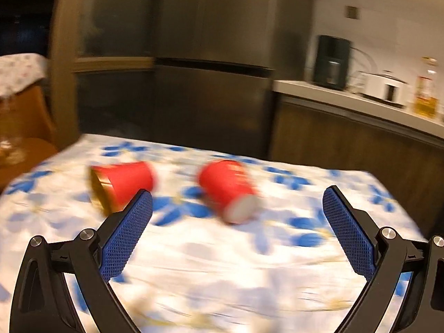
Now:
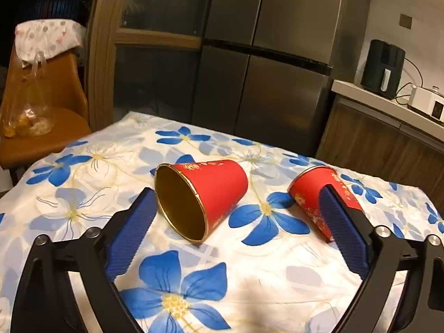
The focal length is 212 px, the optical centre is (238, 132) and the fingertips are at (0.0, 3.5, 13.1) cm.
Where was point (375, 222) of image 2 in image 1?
[292, 206]
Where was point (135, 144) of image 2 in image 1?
[85, 159]
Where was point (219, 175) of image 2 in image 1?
[130, 172]
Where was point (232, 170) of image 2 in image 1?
[141, 168]
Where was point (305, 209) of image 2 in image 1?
[209, 197]
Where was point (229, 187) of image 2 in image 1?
[135, 179]
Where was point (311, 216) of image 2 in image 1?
[213, 202]
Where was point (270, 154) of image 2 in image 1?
[196, 156]
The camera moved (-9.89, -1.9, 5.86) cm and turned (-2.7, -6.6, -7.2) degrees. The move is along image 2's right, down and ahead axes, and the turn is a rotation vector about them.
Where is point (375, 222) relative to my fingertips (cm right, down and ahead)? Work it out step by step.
Same point in image 1: (292, 206)
Lens distortion: too large to triangulate
Estimated depth ≈ 24.7 cm
Right of the camera ≈ 20.6 cm
Down from the camera ≈ 13.5 cm
From the fingertips = (right, down, depth) - fingertips = (20.6, 13.5, 24.7) - (0.0, 3.5, 13.1) = (20.6, 10.0, 11.6) cm
Would closing now pinch that exact spot? no
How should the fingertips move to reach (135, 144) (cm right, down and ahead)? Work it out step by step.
Same point in image 1: (85, 159)
Lens distortion: too large to triangulate
Estimated depth ≈ 31.4 cm
Right of the camera ≈ -16.6 cm
Down from the camera ≈ 2.0 cm
From the fingertips = (right, down, depth) - fingertips = (-16.6, 2.0, 31.4) - (0.0, 3.5, 13.1) = (-16.6, -1.5, 18.3) cm
Would closing now pinch that exact spot? no
